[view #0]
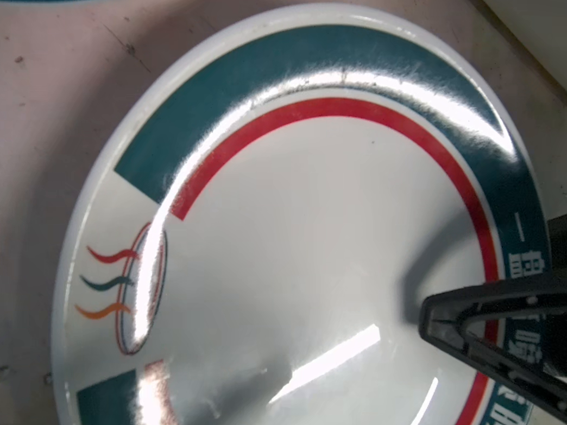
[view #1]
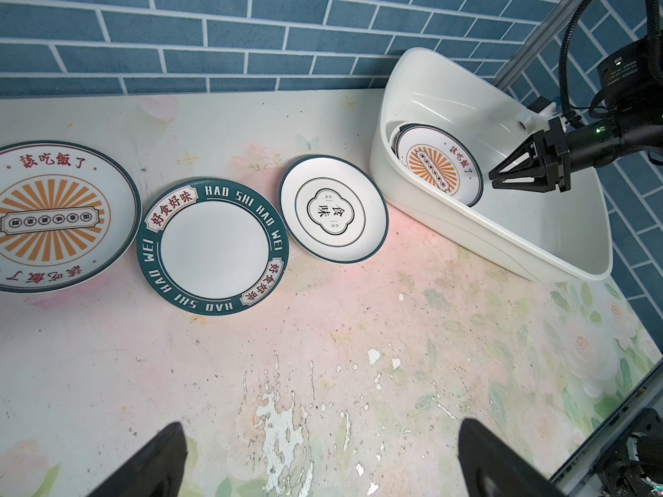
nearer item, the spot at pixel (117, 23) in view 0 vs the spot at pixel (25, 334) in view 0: the spot at pixel (25, 334) in view 0
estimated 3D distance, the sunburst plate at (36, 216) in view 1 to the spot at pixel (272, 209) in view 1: 26.4 centimetres
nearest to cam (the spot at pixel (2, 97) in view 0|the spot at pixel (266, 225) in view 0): the spot at pixel (2, 97) in view 0
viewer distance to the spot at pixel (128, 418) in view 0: 9.0 centimetres
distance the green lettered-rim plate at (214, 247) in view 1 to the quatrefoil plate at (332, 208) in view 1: 18.7 centimetres
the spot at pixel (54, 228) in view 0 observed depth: 9.2 centimetres
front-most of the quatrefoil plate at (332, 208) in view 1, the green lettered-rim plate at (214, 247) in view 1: the green lettered-rim plate
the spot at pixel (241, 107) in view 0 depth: 10.8 centimetres
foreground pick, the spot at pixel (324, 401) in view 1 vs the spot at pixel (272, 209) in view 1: the spot at pixel (324, 401) in view 1
